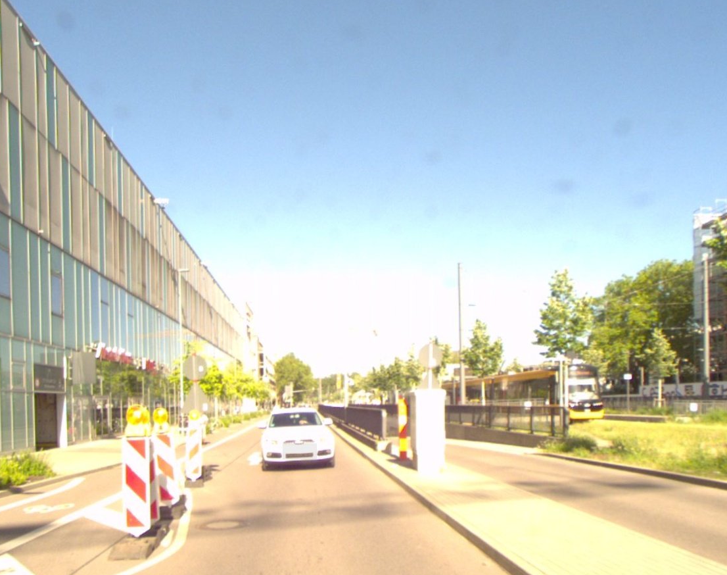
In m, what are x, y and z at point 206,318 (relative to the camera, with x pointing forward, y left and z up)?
(66.14, 17.60, -3.66)

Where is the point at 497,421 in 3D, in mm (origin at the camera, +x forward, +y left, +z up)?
(25363, -5662, -5799)

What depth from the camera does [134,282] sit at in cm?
3899

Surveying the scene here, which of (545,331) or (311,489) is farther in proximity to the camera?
(545,331)

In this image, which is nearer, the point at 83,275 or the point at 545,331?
the point at 545,331

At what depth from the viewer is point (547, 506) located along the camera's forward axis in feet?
30.5

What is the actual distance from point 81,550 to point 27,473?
9.56 meters

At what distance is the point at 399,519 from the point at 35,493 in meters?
9.32

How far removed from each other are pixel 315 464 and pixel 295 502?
460cm

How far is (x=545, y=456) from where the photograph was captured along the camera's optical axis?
17136 millimetres

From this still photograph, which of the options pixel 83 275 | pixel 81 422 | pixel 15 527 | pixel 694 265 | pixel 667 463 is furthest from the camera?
pixel 694 265

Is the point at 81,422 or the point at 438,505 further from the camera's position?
the point at 81,422

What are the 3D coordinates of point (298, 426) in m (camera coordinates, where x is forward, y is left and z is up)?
(17.79, 2.04, -4.27)

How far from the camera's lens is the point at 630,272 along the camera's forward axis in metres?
80.6

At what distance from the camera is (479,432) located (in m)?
27.2

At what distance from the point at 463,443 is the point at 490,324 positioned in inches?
338

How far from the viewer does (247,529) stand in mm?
7946

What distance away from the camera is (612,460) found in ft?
47.6

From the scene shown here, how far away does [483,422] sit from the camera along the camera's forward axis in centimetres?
2741

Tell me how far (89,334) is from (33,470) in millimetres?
16736

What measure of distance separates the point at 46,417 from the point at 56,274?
22.0 feet

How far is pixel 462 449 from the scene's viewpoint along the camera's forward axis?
21986mm

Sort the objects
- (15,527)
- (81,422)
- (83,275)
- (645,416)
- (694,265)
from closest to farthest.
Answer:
1. (15,527)
2. (81,422)
3. (83,275)
4. (645,416)
5. (694,265)
